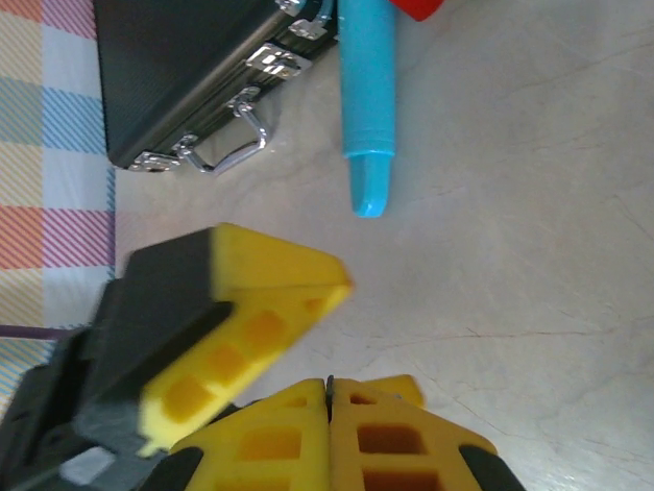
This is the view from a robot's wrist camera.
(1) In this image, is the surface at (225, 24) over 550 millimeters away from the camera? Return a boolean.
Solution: false
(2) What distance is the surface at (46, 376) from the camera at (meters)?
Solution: 0.110
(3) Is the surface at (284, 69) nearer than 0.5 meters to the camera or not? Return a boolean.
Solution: true
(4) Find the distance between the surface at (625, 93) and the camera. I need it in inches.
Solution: 6.9
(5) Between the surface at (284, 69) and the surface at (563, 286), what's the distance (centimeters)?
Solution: 22.2
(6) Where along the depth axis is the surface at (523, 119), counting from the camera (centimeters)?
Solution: 20.3
